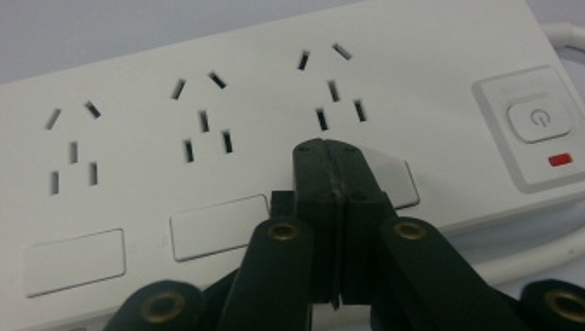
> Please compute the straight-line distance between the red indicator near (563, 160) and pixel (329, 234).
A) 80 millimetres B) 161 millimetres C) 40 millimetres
A) 80 millimetres
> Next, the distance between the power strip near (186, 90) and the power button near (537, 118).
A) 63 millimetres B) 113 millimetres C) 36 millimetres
B) 113 millimetres
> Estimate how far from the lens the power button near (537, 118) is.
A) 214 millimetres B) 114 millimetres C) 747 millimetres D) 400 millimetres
B) 114 millimetres
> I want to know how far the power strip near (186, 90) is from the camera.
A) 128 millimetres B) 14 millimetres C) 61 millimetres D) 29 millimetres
A) 128 millimetres
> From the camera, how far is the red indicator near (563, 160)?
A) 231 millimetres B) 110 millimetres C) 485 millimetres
B) 110 millimetres
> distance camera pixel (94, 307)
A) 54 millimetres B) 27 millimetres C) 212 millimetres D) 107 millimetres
D) 107 millimetres
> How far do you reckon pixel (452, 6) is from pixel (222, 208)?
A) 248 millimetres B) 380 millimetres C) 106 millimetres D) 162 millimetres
C) 106 millimetres
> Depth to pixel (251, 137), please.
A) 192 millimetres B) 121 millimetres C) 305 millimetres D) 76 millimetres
B) 121 millimetres
